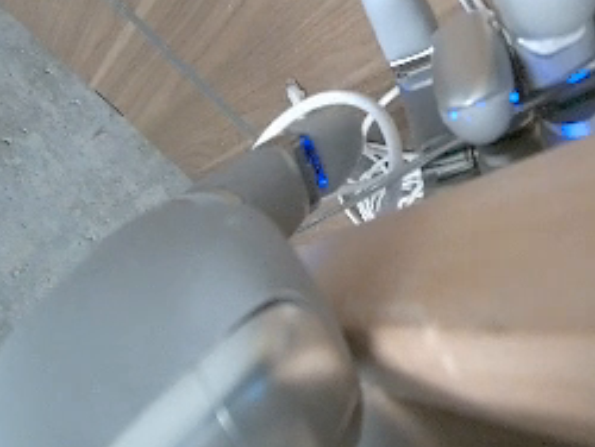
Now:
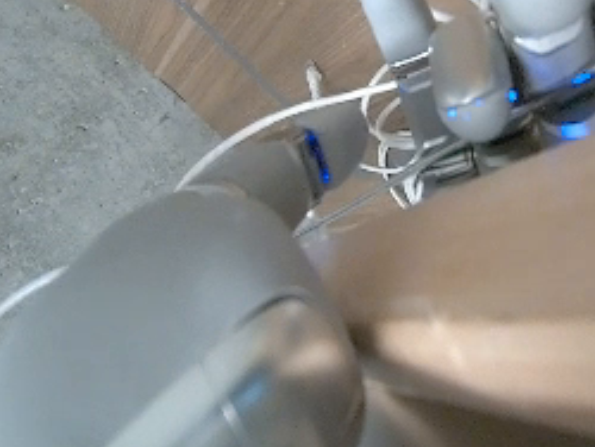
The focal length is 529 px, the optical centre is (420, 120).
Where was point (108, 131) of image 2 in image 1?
[34, 145]
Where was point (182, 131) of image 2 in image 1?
[118, 147]
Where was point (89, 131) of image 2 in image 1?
[12, 145]
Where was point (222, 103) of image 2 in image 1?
[163, 116]
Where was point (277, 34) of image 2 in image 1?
[225, 40]
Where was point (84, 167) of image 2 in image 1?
[5, 184]
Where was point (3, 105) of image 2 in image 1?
out of view
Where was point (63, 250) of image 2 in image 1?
out of view
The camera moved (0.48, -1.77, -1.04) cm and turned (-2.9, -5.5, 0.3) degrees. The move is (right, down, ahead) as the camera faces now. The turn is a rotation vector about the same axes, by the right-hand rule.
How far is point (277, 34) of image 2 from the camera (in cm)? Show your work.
Same point in image 1: (225, 40)
Lens distortion: small, but non-square pixels can throw off triangulation
Estimated depth ≈ 54.8 cm
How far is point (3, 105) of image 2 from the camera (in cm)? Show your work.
Same point in image 1: out of view, so can't triangulate
Estimated depth ≈ 67.5 cm
